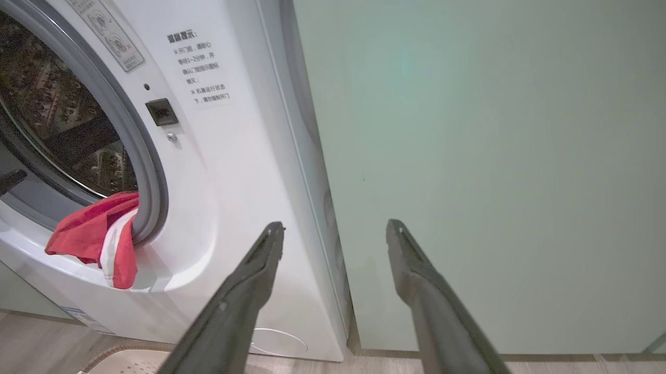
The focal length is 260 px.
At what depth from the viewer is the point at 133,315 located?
1.504 feet

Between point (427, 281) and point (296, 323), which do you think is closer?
point (427, 281)

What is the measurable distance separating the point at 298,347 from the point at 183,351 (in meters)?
0.441

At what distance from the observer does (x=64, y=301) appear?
0.483 m

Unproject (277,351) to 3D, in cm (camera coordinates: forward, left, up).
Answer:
(45.3, 9.7, -29.3)

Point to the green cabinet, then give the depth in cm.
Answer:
(468, 156), 19.5 cm

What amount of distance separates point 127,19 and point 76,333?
862mm

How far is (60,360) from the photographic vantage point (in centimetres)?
57.0

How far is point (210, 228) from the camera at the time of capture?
0.975 feet

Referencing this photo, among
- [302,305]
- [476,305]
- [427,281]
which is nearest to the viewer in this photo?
[427,281]

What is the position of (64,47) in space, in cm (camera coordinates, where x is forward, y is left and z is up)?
(19.5, 21.9, 11.7)

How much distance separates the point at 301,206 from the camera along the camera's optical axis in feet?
0.830

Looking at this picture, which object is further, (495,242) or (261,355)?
(261,355)

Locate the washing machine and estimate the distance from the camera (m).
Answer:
[223,207], 0.252 m

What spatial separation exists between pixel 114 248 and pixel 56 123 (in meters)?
0.329

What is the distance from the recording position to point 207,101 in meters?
0.189

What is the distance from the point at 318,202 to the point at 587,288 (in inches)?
12.20

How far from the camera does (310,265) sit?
0.290 meters

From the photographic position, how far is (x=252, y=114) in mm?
191
